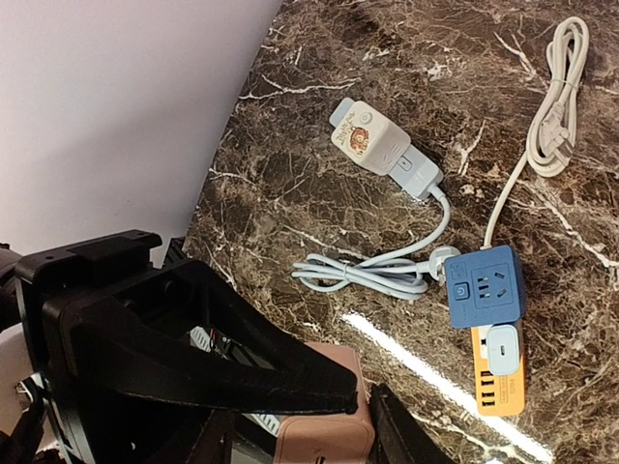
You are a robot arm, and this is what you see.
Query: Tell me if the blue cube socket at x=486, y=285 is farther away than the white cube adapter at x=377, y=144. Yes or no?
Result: No
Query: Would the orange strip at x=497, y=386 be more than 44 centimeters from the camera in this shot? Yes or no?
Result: No
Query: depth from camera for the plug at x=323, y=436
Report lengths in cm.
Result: 8.1 centimeters
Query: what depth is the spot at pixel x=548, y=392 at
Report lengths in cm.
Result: 24.0 centimeters
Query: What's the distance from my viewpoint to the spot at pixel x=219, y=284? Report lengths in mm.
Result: 118 millimeters
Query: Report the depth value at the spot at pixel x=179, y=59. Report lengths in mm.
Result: 563 millimeters
